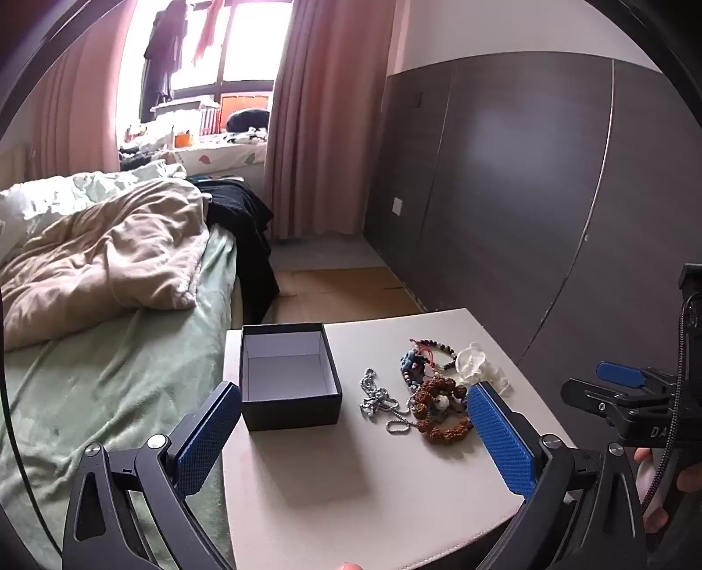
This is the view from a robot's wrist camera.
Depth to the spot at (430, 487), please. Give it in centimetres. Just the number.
23.1
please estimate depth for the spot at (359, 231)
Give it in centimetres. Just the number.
184.4
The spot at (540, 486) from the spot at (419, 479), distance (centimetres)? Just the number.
23.9
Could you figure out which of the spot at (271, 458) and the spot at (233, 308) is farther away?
spot at (233, 308)
